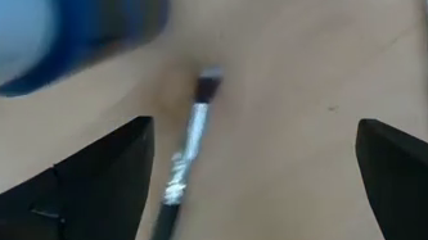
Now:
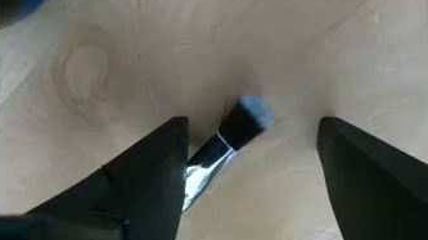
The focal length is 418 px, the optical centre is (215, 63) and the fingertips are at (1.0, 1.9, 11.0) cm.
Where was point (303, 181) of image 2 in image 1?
[328, 180]
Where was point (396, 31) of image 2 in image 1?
[396, 76]
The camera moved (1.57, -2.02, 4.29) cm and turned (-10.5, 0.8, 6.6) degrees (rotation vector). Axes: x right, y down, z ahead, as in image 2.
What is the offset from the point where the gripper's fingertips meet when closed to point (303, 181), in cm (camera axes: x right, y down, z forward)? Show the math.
In image 1: (328, 180)
Lens distortion: small
Without the rotation = (328, 180) rotated by (10.5, -0.8, -6.6) degrees = (326, 88)
Parallax in y = 88 - 181 = -93 px
Pixels from centre = 88 - 63 = 25 px
Depth = (focal length × move down - pixels from centre × move ahead) / parallax = (418 × (-2.02) - 25 × 4.29) / (-93) = (-844.36 - 107.25) / (-93) = -951.61 / (-93) = 10.2 cm
Right of the camera = (x - centre x) × depth / focal length = (303 - 215) × 10.2 / 418 = 2.1 cm
Down from the camera = (y - centre y) × depth / focal length = (181 - 63) × 10.2 / 418 = 2.9 cm
Offset = (right, down, depth) - fingertips = (2.1, 2.9, 10.2) - (1.0, 1.9, 11.0) = (1.1, 1.0, -0.8) cm
Is that point where the fingertips would close? yes
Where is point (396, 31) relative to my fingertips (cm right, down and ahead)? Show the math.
In image 1: (396, 76)
Lens distortion: small
Without the rotation = (396, 76) rotated by (10.5, -0.8, -6.6) degrees = (388, -22)
Parallax in y = -22 - 31 = -53 px
Pixels from centre = -22 - 63 = -85 px
Depth = (focal length × move down - pixels from centre × move ahead) / parallax = (418 × (-2.02) - (-85) × 4.29) / (-53) = (-844.36 - (-364.65)) / (-53) = -479.71 / (-53) = 9.1 cm
Right of the camera = (x - centre x) × depth / focal length = (396 - 215) × 9.1 / 418 = 3.9 cm
Down from the camera = (y - centre y) × depth / focal length = (31 - 63) × 9.1 / 418 = -0.7 cm
Offset = (right, down, depth) - fingertips = (3.9, -0.7, 9.1) - (1.0, 1.9, 11.0) = (2.9, -2.6, -1.9) cm
Is that point where the fingertips would close? no
